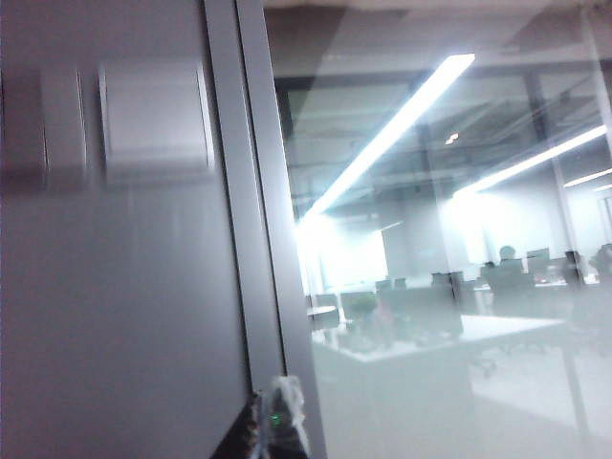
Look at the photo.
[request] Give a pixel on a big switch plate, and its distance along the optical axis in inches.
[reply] (155,119), 14.5 inches
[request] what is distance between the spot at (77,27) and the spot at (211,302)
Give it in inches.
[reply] 10.3
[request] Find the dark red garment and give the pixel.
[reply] Not in frame.
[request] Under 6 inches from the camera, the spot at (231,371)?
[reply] No.
